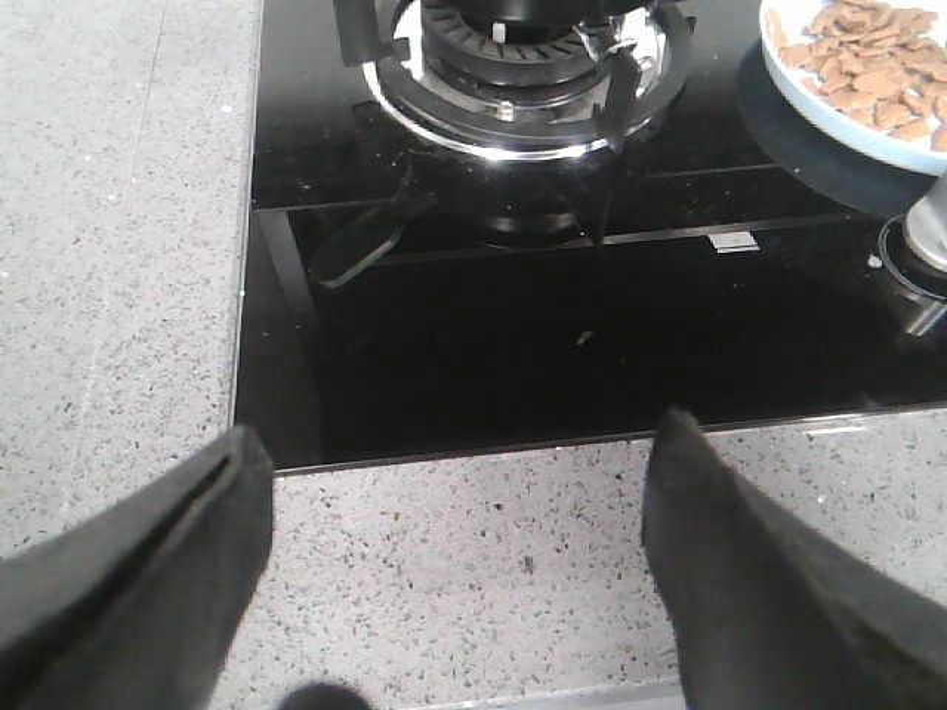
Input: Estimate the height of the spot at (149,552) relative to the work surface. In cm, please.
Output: about 18.8cm
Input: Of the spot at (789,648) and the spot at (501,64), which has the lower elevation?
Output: the spot at (501,64)
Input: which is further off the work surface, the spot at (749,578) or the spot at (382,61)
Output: the spot at (749,578)
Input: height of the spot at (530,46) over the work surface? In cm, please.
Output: about 3.6cm
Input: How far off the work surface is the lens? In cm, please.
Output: about 26.5cm
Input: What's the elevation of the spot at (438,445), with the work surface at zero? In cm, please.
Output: about 0.0cm
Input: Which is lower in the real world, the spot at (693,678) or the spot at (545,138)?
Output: the spot at (545,138)
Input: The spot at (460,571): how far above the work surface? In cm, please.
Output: about 0.0cm
